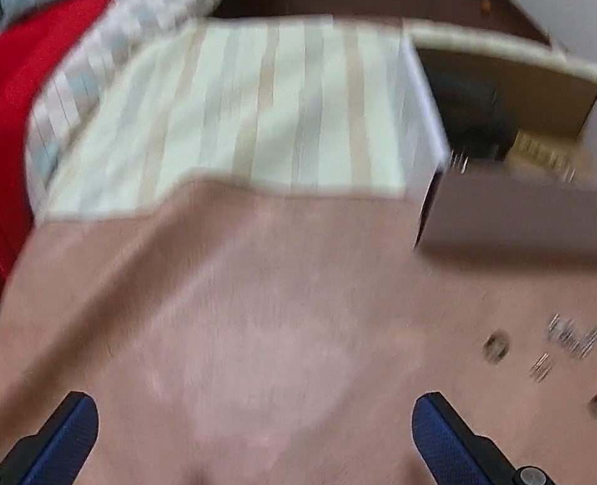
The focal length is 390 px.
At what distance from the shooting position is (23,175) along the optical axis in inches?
10.98

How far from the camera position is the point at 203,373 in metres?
0.186

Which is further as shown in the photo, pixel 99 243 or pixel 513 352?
pixel 99 243

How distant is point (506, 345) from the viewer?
185mm

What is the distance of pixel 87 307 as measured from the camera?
18.9cm

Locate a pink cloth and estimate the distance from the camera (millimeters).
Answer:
[250,359], 190 millimeters

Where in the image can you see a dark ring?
[496,348]

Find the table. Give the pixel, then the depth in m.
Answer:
(250, 120), 0.273 m

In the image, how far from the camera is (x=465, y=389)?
17.5 cm

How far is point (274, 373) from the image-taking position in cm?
18.5

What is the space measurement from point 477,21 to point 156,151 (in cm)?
156.6

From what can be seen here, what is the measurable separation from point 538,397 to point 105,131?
0.368 metres

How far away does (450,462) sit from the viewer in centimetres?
8.1

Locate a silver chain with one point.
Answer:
[590,334]

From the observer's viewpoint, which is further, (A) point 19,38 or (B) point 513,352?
(A) point 19,38

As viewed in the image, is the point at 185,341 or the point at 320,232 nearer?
the point at 185,341

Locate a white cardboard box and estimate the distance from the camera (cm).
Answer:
(533,227), 19.1 cm

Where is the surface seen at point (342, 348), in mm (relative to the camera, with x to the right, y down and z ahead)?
(23, 54, 191)

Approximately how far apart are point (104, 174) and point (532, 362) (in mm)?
313

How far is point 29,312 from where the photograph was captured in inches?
8.20

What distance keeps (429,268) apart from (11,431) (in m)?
0.264

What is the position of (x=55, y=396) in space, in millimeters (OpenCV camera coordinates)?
(-137, 86, 174)
